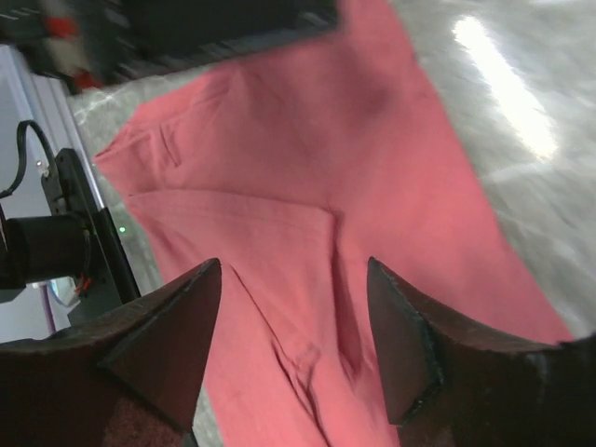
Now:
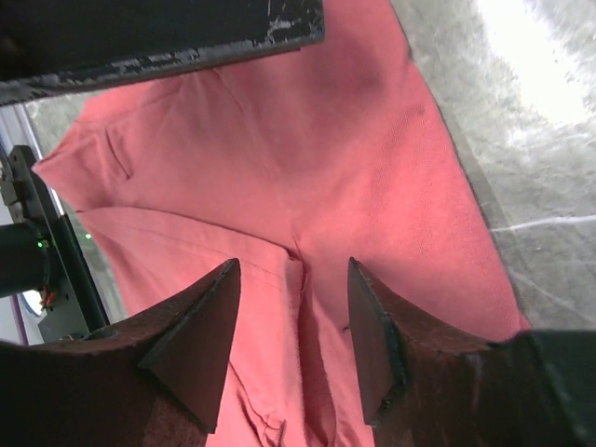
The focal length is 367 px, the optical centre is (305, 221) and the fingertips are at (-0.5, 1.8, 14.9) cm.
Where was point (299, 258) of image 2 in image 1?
[331, 215]
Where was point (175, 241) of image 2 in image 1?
[220, 214]
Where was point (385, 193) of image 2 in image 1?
[402, 157]
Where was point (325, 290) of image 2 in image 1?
[355, 238]
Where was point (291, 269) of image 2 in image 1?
[325, 224]
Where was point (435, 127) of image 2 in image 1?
[437, 107]
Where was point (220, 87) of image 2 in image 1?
[263, 86]
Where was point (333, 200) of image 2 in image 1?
[361, 165]
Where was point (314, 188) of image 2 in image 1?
[346, 157]
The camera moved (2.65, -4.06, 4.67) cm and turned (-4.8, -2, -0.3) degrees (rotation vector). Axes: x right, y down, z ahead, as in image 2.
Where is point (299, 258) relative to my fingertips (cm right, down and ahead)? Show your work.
Match in image 1: (331, 215)
Lens distortion: small
Corrected for the turn = (331, 215) rotated by (4.8, 2, 0.3) degrees = (344, 184)
Parallax in y = 184 − 258 = -74 px
Pixels from centre = 184 − 221 = -37 px
Depth = (focal length × move down − pixels from centre × move ahead) ÷ parallax = (367 × (-4.06) − (-37) × 4.67) ÷ (-74) = (-1490.02 − (-172.79)) ÷ (-74) = -1317.23 ÷ (-74) = 17.8 cm
Right of the camera = (x − centre x) × depth ÷ focal length = (299 − 305) × 17.8 ÷ 367 = -0.3 cm
Down from the camera = (y − centre y) × depth ÷ focal length = (258 − 221) × 17.8 ÷ 367 = 1.8 cm
Offset = (right, down, depth) − fingertips = (-0.3, 1.8, 17.8) − (-0.5, 1.8, 14.9) = (0.2, 0.0, 2.9) cm
Would the fingertips close on that exact spot? no
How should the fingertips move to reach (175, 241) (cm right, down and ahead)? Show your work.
Match in image 1: (220, 214)
Lens distortion: small
Corrected for the turn = (220, 214) rotated by (4.8, 2, 0.3) degrees = (233, 183)
Parallax in x = 233 − 175 = 58 px
Pixels from centre = 233 − 305 = -72 px
Depth = (focal length × move right − pixels from centre × move ahead) ÷ parallax = (367 × 2.65 − (-72) × 4.67) ÷ 58 = (972.55 − (-336.24)) ÷ 58 = 1308.79 ÷ 58 = 22.6 cm
Right of the camera = (x − centre x) × depth ÷ focal length = (175 − 305) × 22.6 ÷ 367 = -8.0 cm
Down from the camera = (y − centre y) × depth ÷ focal length = (241 − 221) × 22.6 ÷ 367 = 1.2 cm
Offset = (right, down, depth) − fingertips = (-8.0, 1.2, 22.6) − (-0.5, 1.8, 14.9) = (-7.5, -0.6, 7.7) cm
Would the fingertips close on that exact spot? no
